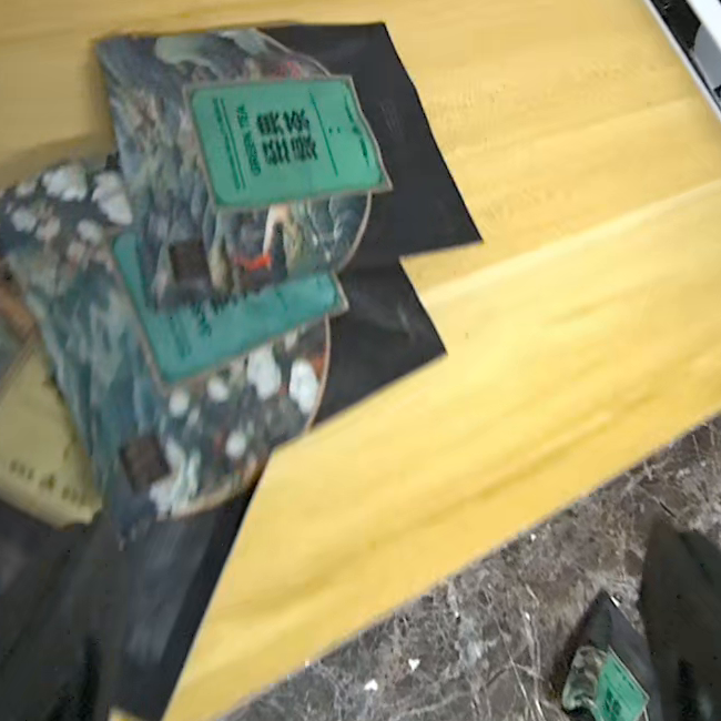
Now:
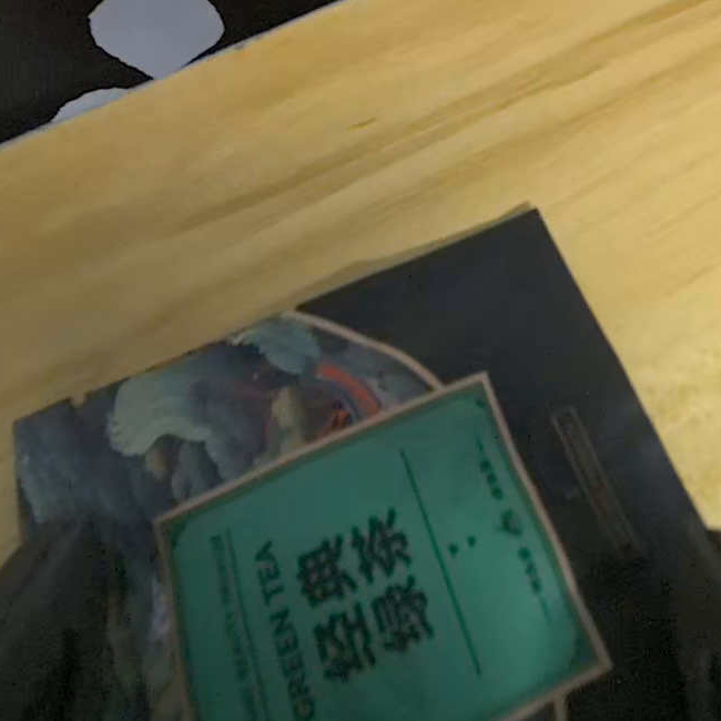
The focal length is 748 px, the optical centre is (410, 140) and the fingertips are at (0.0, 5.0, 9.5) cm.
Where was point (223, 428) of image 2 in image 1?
[218, 63]
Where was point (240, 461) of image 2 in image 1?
[228, 76]
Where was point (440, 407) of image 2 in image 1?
[328, 81]
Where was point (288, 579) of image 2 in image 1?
[251, 122]
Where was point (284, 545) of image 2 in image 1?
[250, 109]
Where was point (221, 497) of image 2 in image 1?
[218, 86]
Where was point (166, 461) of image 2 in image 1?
[188, 69]
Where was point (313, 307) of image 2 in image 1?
[266, 31]
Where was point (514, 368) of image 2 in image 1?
[364, 78]
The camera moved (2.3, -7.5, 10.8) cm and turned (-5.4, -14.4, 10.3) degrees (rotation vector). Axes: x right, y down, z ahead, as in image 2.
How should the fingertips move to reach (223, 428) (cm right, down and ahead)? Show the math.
Same point in image 1: (218, 63)
Lens distortion: small
Corrected for the turn = (218, 63) rotated by (5.4, 14.4, -10.3) degrees = (391, 13)
Parallax in y = 13 - 428 = -415 px
Pixels from centre = 13 - 140 = -127 px
Depth = (focal length · move down - pixels from centre · move ahead) / parallax = (748 · (-7.5) - (-127) · 10.8) / (-415) = (-5610 - (-1371.6)) / (-415) = -4238.4 / (-415) = 10.2 cm
Right of the camera ≈ -2.5 cm
Down from the camera ≈ 3.7 cm
Offset = (right, down, depth) - fingertips = (-2.5, 3.7, 10.2) - (0.0, 5.0, 9.5) = (-2.5, -1.3, 0.7) cm
Between the fingers? maybe
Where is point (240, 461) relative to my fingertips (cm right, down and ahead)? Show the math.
Same point in image 1: (228, 76)
Lens distortion: small
Corrected for the turn = (228, 76) rotated by (5.4, 14.4, -10.3) degrees = (403, 24)
Parallax in y = 24 - 461 = -437 px
Pixels from centre = 24 - 140 = -116 px
Depth = (focal length · move down - pixels from centre · move ahead) / parallax = (748 · (-7.5) - (-116) · 10.8) / (-437) = (-5610 - (-1252.8)) / (-437) = -4357.2 / (-437) = 10.0 cm
Right of the camera ≈ -2.3 cm
Down from the camera ≈ 4.0 cm
Offset = (right, down, depth) - fingertips = (-2.3, 4.0, 10.0) - (0.0, 5.0, 9.5) = (-2.3, -1.0, 0.5) cm
Between the fingers? maybe
